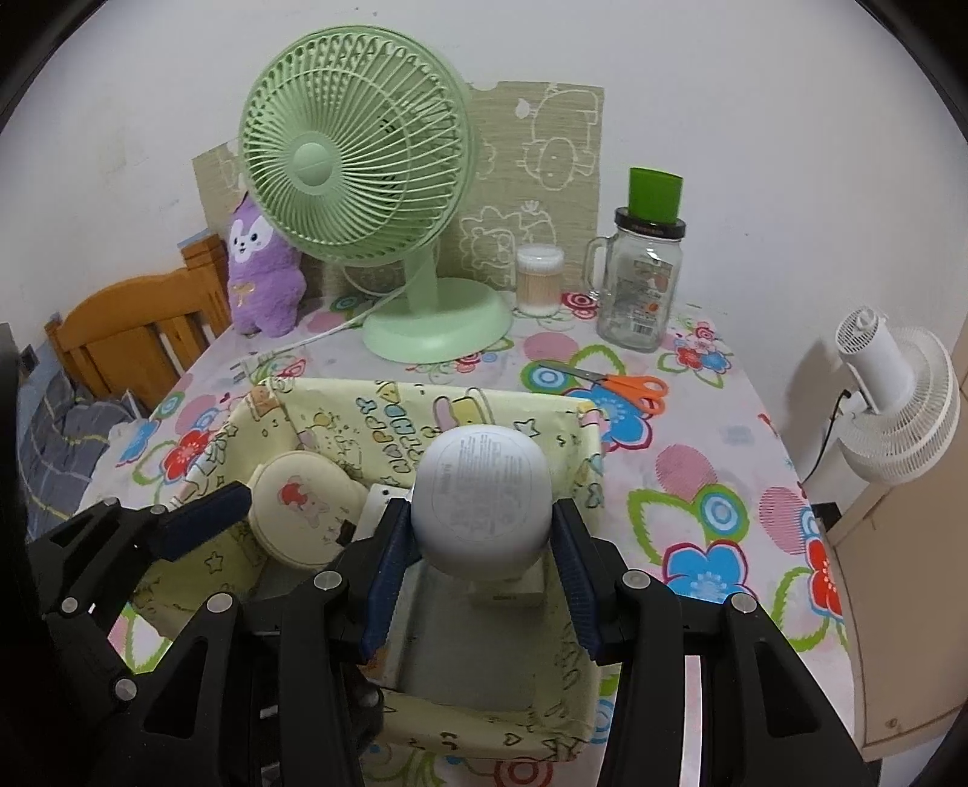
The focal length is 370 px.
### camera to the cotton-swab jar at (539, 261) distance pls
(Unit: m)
0.382

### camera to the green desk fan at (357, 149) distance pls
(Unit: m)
0.194

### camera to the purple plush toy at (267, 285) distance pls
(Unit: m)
0.396

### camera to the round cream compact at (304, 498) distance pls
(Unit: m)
0.201

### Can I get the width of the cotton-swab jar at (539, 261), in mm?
53

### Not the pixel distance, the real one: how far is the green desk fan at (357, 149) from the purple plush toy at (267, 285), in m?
0.277

